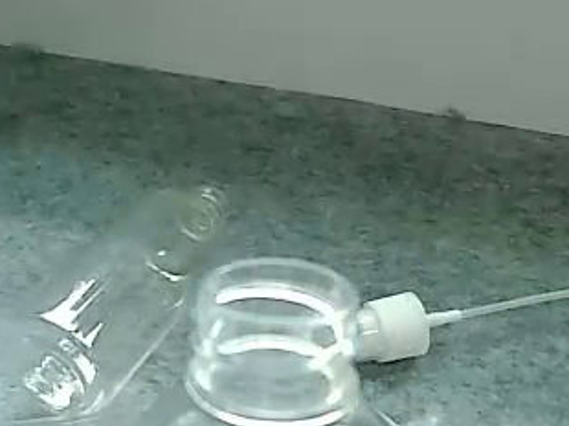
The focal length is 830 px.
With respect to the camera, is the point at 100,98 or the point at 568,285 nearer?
the point at 568,285

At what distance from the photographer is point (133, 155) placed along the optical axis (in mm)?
411

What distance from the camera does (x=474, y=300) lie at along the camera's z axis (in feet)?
1.103

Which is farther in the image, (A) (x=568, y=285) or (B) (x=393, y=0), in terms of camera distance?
(B) (x=393, y=0)

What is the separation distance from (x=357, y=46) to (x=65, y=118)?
161mm

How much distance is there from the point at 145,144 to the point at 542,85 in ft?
0.685

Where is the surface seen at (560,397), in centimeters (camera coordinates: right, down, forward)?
(9.7, 6.5, 29.4)

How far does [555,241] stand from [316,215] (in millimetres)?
106

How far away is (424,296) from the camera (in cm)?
33.6

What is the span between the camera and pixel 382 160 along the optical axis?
1.384 feet

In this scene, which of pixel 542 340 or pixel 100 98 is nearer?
pixel 542 340

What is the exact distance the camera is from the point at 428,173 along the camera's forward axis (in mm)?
416

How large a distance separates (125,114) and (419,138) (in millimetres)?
156

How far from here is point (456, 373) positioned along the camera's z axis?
30.0cm

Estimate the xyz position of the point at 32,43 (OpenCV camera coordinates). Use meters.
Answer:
(-0.152, -0.102, 0.503)

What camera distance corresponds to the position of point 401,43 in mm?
455

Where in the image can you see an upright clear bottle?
(270,344)

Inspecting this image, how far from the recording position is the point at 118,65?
494 millimetres
